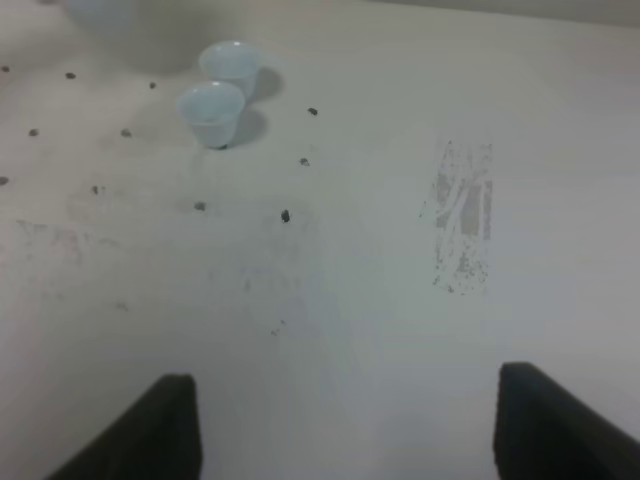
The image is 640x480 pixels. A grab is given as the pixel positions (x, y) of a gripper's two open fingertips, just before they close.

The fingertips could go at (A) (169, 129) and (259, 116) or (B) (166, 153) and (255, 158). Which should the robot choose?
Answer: A

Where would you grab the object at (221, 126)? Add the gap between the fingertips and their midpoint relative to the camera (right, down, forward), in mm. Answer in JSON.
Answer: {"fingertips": [[170, 130], [258, 117]], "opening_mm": 87, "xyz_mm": [-105, -98, 500]}

